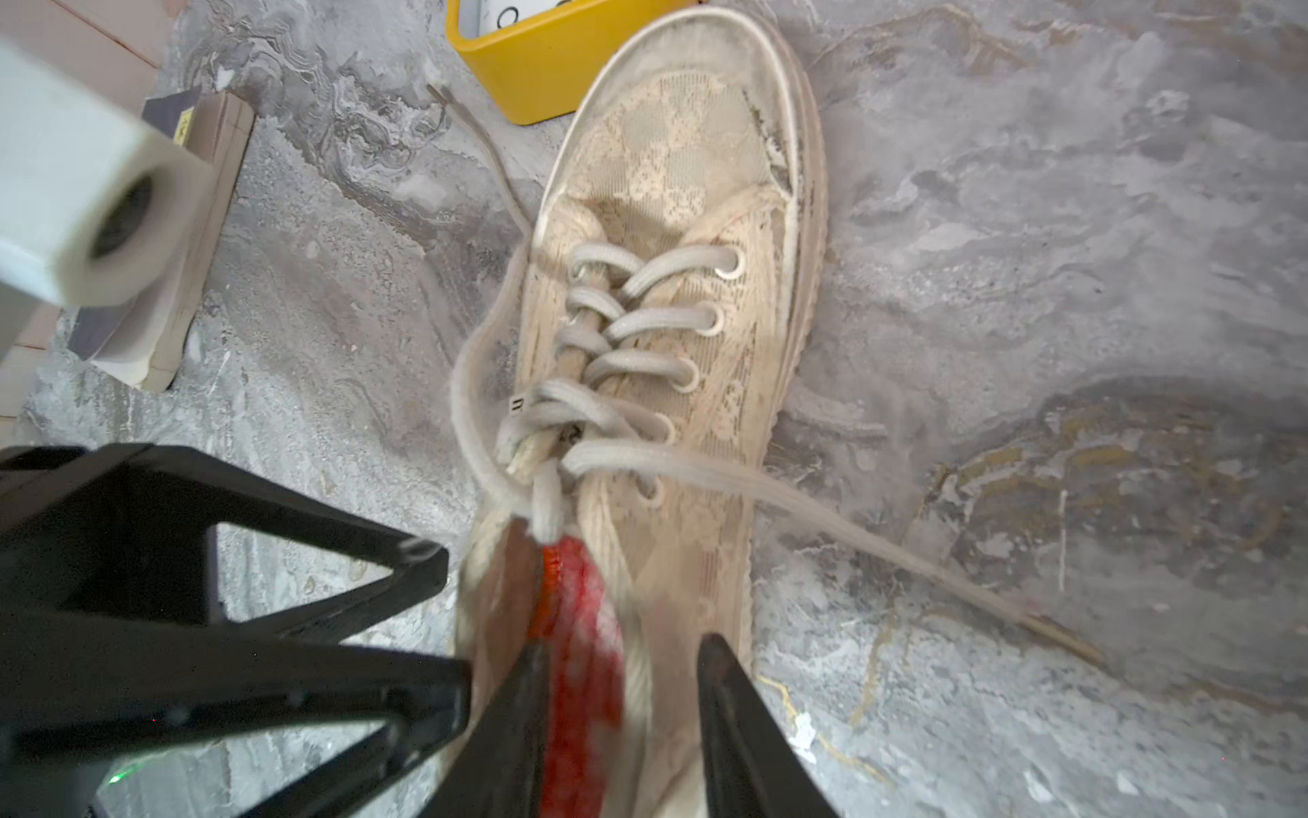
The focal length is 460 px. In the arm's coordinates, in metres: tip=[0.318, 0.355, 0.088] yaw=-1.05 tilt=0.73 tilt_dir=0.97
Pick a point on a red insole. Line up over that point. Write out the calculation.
Red insole: at (576, 638)
Going straight down, the gripper lands at: (630, 664)
Error right in the picture ≈ -0.013 m
Error up in the picture ≈ 0.003 m
Picture right, in the arm's axes = (cos(yaw), sin(yaw)) = (cos(-1.05), sin(-1.05)) = (0.498, -0.867)
Picture up, in the arm's axes = (-sin(yaw), cos(yaw)) = (0.867, 0.498)
Move = error right · picture right + error up · picture up = -0.013 · (0.498, -0.867) + 0.003 · (0.867, 0.498) = (-0.004, 0.013) m
New position = tip + move = (0.318, 0.355) + (-0.004, 0.013) = (0.314, 0.368) m
Distance to move = √((-0.004)² + 0.013²) = 0.014 m
Already lined up (within 0.02 m)? 0.014 < 0.02, so yes
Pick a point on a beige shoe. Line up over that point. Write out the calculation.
Beige shoe: at (673, 319)
Going straight down, the gripper lands at: (630, 664)
Error right in the picture ≈ 0.003 m
Error up in the picture ≈ 0.078 m
Picture right, in the arm's axes = (cos(yaw), sin(yaw)) = (cos(-1.05), sin(-1.05)) = (0.498, -0.867)
Picture up, in the arm's axes = (-sin(yaw), cos(yaw)) = (0.867, 0.498)
Move = error right · picture right + error up · picture up = 0.003 · (0.498, -0.867) + 0.078 · (0.867, 0.498) = (0.069, 0.036) m
New position = tip + move = (0.318, 0.355) + (0.069, 0.036) = (0.387, 0.391) m
Distance to move = √(0.069² + 0.036²) = 0.078 m
Already lined up (within 0.02 m)? 0.078 ≥ 0.02, so no
